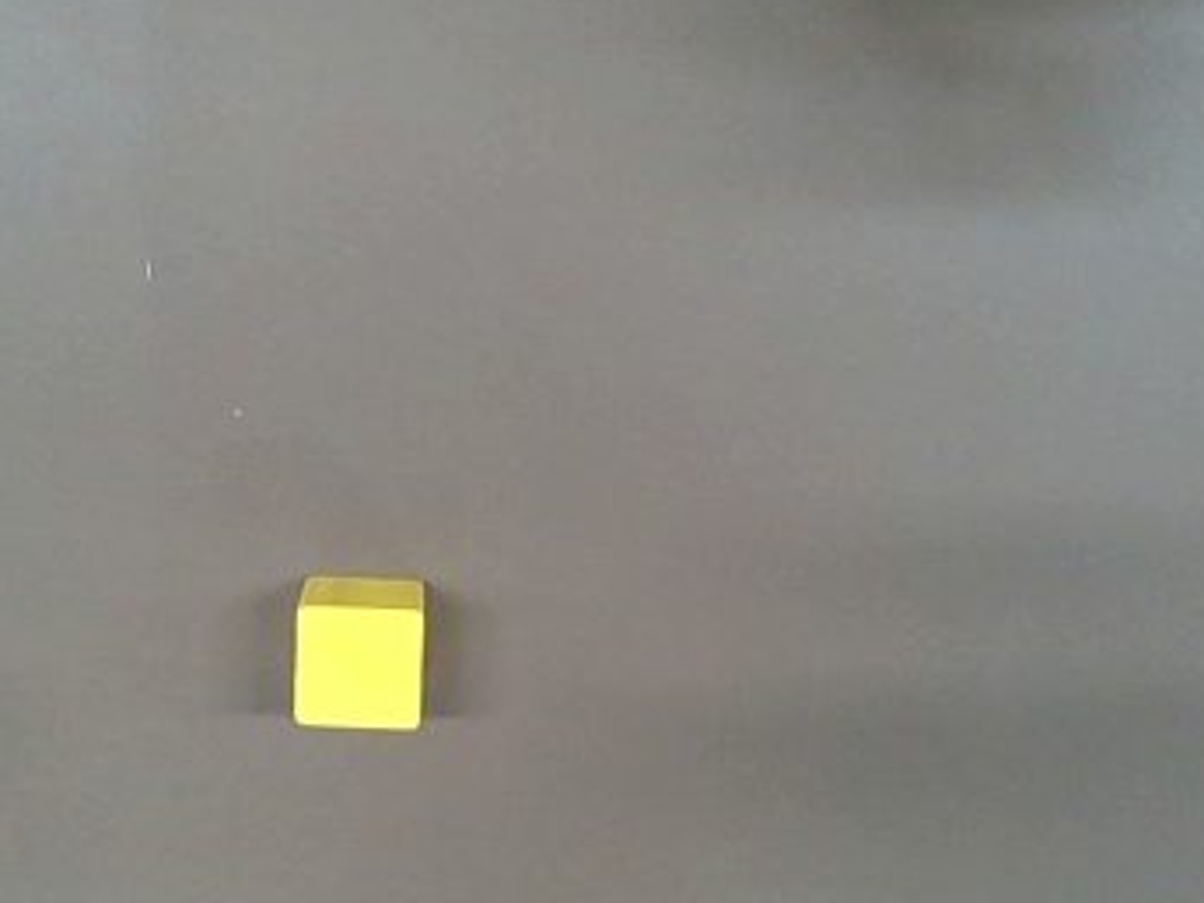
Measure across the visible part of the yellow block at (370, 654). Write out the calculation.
Actual size ≈ 4.9 cm
Endpoints: (295, 654), (421, 654)
Apparent size = 421 − 295 = 126 px
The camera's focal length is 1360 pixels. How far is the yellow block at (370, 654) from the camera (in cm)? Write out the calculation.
Depth = focal length × actual size / apparent size = 1360 × 4.9 / 126 = 52.9 cm
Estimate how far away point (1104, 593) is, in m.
0.574
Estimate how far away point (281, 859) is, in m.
0.603
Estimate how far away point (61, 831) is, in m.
0.601
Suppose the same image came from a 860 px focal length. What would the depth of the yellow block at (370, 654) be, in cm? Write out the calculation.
Depth = focal length × actual size / apparent size = 860 × 4.9 / 126 = 33.4 cm
